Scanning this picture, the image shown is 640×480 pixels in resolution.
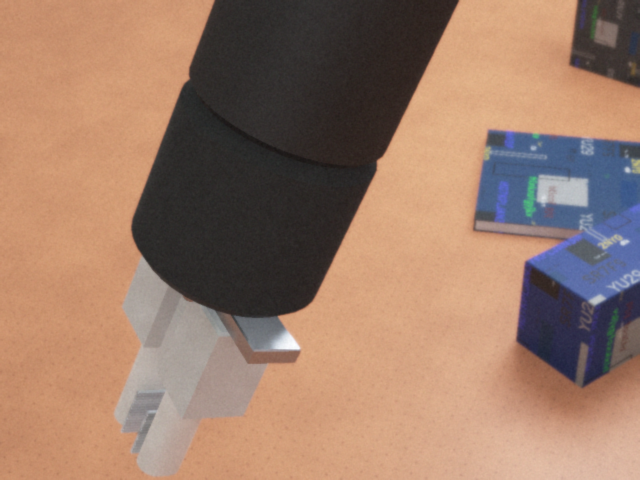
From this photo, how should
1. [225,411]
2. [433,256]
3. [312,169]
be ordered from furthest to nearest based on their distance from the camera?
[433,256]
[225,411]
[312,169]

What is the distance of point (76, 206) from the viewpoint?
0.988m

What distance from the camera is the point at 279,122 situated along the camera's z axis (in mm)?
326

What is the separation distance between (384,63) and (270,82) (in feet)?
0.106

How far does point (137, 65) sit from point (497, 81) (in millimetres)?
375

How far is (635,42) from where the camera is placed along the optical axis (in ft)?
3.722

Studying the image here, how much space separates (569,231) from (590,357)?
180mm

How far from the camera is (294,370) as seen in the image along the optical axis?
2.664 ft

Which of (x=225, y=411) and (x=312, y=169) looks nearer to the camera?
(x=312, y=169)

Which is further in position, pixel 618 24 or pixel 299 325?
pixel 618 24

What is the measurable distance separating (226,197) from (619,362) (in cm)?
53.5

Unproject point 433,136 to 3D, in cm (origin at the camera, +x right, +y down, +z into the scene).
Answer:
(10.7, -9.7, 108.1)

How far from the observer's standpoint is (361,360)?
2.690ft

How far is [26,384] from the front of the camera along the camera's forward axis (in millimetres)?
803

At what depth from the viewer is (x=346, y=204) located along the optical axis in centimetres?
35.1

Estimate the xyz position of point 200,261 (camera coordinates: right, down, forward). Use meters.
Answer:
(-0.036, 0.007, 0.350)

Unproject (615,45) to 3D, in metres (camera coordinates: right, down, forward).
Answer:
(0.295, -0.194, 1.151)

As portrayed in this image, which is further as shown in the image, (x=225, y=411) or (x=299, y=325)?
(x=299, y=325)

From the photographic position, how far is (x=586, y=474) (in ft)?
2.388

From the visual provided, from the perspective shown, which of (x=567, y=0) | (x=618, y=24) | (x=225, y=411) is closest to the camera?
(x=225, y=411)

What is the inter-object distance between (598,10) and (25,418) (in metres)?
0.696

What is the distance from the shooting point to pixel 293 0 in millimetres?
311

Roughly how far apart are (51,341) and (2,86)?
42.4 centimetres
